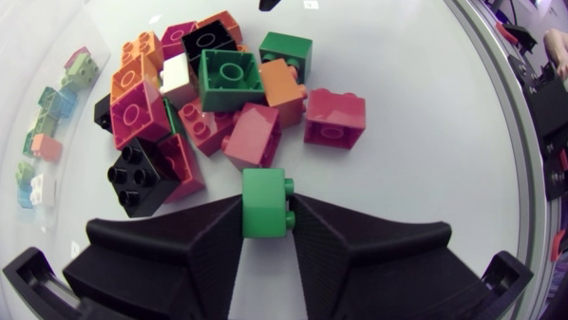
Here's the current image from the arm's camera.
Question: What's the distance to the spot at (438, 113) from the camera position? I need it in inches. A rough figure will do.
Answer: 6 in from the camera.

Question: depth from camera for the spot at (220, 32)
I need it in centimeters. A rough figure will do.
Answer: 12 cm.

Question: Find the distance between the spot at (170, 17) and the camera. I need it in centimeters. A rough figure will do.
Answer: The depth is 19 cm.

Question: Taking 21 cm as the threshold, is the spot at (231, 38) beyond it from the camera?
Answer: No.

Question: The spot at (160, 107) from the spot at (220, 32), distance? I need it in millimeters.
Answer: Just about 65 mm.

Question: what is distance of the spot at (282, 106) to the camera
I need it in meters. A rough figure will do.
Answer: That's 0.11 m.

